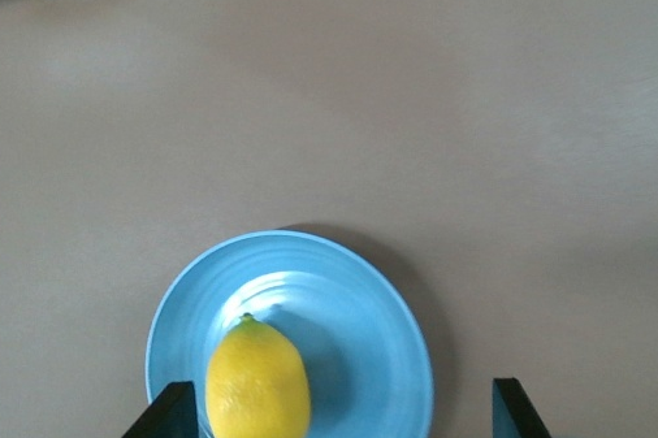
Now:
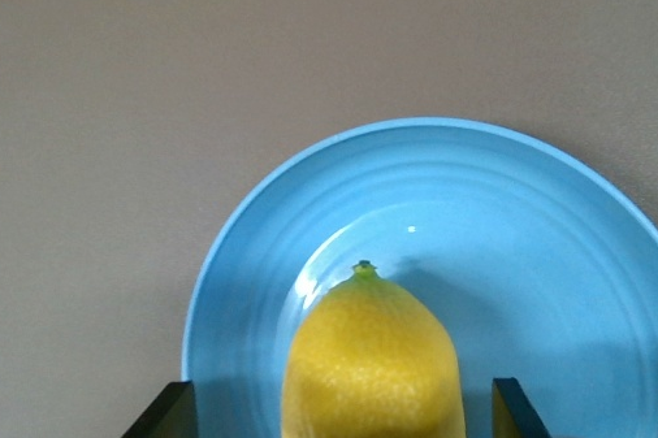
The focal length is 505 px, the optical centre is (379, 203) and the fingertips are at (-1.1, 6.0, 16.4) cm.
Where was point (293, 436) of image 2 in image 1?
[213, 404]
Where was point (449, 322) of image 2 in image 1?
[297, 339]
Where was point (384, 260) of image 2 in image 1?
[262, 306]
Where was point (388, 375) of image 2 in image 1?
[256, 377]
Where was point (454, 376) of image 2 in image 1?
[297, 370]
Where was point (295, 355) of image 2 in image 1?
[210, 366]
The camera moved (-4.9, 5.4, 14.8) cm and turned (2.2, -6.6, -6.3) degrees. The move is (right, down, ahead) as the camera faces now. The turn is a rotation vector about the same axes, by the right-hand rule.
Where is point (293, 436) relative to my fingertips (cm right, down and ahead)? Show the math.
Same point in image 1: (213, 404)
Lens distortion: small
Corrected for the turn = (213, 404) rotated by (-2.2, 6.6, 6.3) degrees = (252, 404)
Parallax in x = 252 − 293 = -41 px
Pixels from centre = 252 − 379 = -127 px
Depth = (focal length × move right − pixels from centre × move ahead) / parallax = (505 × (-4.9) − (-127) × 14.8) / (-41) = (-2474.5 − (-1879.6)) / (-41) = -594.9 / (-41) = 14.5 cm
Right of the camera = (x − centre x) × depth / focal length = (293 − 379) × 14.5 / 505 = -2.5 cm
Down from the camera = (y − centre y) × depth / focal length = (436 − 203) × 14.5 / 505 = 6.7 cm
Offset = (right, down, depth) − fingertips = (-2.5, 6.7, 14.5) − (-1.1, 6.0, 16.4) = (-1.4, 0.7, -1.9) cm
Would the fingertips close on that exact spot? yes
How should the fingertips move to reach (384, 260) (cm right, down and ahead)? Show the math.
Same point in image 1: (262, 306)
Lens distortion: small
Corrected for the turn = (262, 306) rotated by (-2.2, 6.6, 6.3) degrees = (310, 314)
Parallax in x = 310 − 384 = -74 px
Pixels from centre = 310 − 379 = -69 px
Depth = (focal length × move right − pixels from centre × move ahead) / parallax = (505 × (-4.9) − (-69) × 14.8) / (-74) = (-2474.5 − (-1021.2)) / (-74) = -1453.3 / (-74) = 19.6 cm
Right of the camera = (x − centre x) × depth / focal length = (384 − 379) × 19.6 / 505 = 0.2 cm
Down from the camera = (y − centre y) × depth / focal length = (260 − 203) × 19.6 / 505 = 2.2 cm
Offset = (right, down, depth) − fingertips = (0.2, 2.2, 19.6) − (-1.1, 6.0, 16.4) = (1.3, -3.8, 3.2) cm
Would the fingertips close on that exact spot? no
